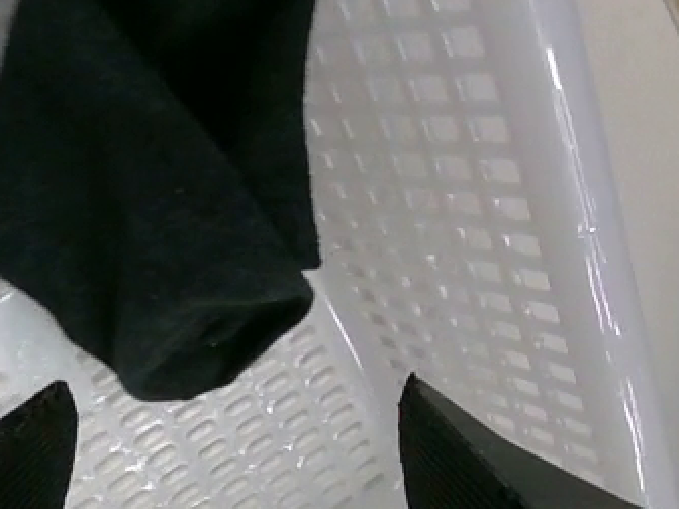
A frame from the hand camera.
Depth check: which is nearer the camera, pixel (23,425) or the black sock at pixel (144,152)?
pixel (23,425)

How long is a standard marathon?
A standard marathon is about 42.2 kilometres long.

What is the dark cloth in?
A white plastic basket.

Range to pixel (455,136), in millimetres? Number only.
198

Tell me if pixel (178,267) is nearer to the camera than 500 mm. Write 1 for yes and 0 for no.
1

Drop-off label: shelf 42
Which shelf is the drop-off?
The drop-off is shelf 42.

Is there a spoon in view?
No, there isn't.

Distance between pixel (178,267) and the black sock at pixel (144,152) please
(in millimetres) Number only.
30

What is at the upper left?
A piece of dark cloth.

